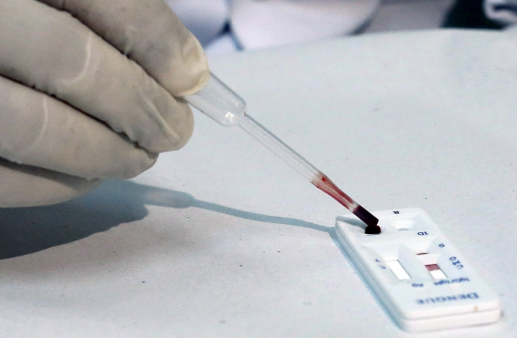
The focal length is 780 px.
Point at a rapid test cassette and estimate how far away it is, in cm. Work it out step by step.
Position in the image: (417, 272)
Endpoints: (340, 216), (492, 322)
Size in the image = √((492 - 340)² + (322 - 216)²) = 185 px
Physical size ≈ 5.4 cm
Depth = focal length · physical size / size in the image = 780 · 5.4 / 185 = 22.8 cm
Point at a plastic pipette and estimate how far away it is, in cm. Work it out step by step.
Position in the image: (238, 115)
Endpoints: (202, 89), (379, 227)
Size in the image = √((379 - 202)² + (227 - 89)²) = 224 px
Physical size ≈ 7.2 cm
Depth = focal length · physical size / size in the image = 780 · 7.2 / 224 = 25.1 cm
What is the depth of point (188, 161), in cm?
31.2
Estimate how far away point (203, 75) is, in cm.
24.0
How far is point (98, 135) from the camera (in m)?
0.235
